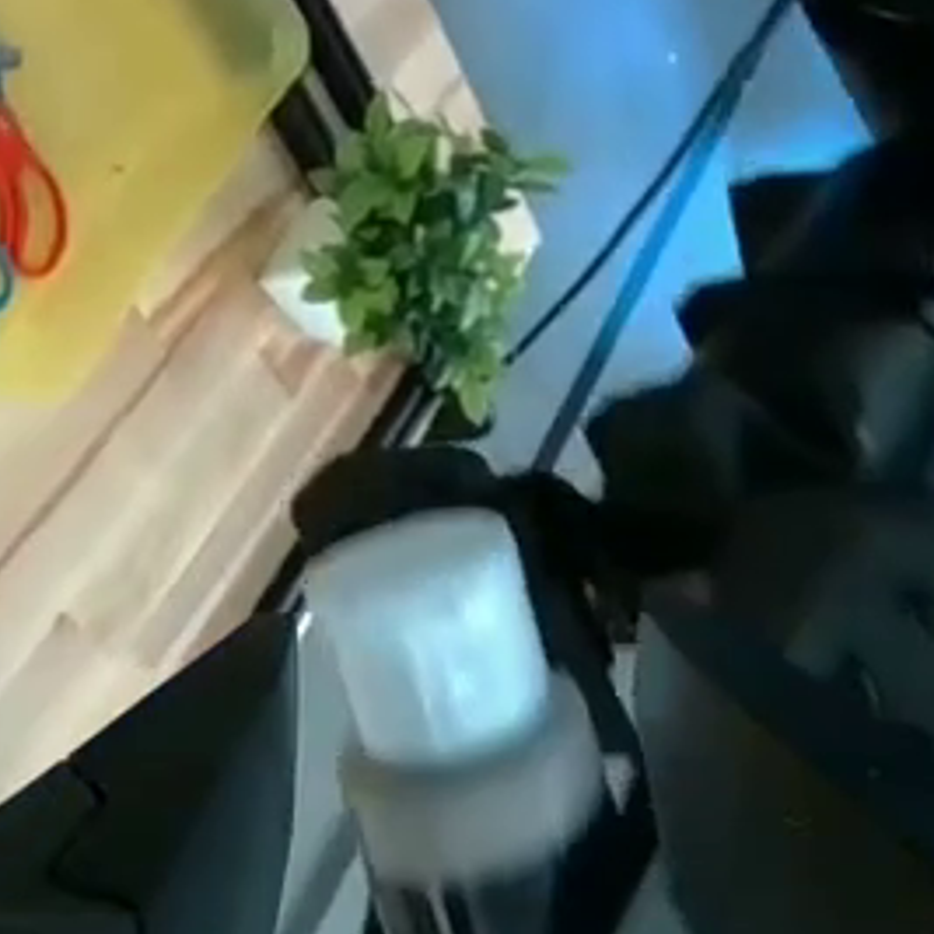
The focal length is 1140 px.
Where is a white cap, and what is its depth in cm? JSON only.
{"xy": [418, 603], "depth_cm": 13.7}
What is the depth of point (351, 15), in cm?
69.1
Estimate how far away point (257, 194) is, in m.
0.646
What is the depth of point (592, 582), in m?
0.206
